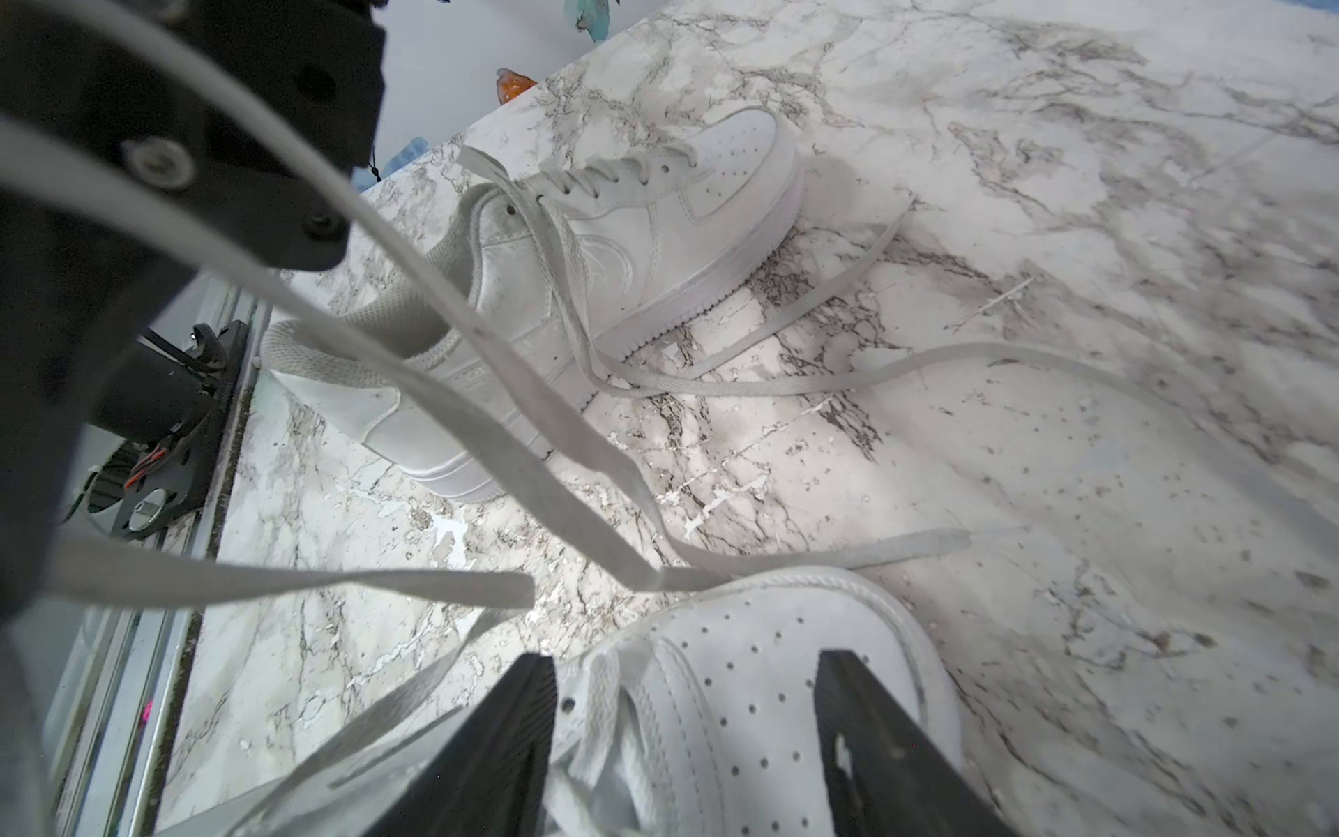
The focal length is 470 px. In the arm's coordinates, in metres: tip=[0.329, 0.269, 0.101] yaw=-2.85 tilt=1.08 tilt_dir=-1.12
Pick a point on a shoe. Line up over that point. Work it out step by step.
Shoe: at (681, 213)
Going straight down, the gripper lands at: (707, 697)
Offset right in the image ≈ -0.008 m
Offset up in the image ≈ 0.196 m
Image right, in the arm's axes = (cos(yaw), sin(yaw)) = (cos(-2.85), sin(-2.85)) = (-0.958, -0.287)
Image up, in the arm's axes = (-sin(yaw), cos(yaw)) = (0.287, -0.958)
Move = offset right · image right + offset up · image up = -0.008 · (-0.958, -0.287) + 0.196 · (0.287, -0.958) = (0.064, -0.185) m
Target = tip + move = (0.329, 0.269) + (0.064, -0.185) = (0.393, 0.084) m
Length of the move = √(0.064² + (-0.185)²) = 0.196 m
Lined up to begin with (within 0.02 m)? 0.196 ≥ 0.02, so no
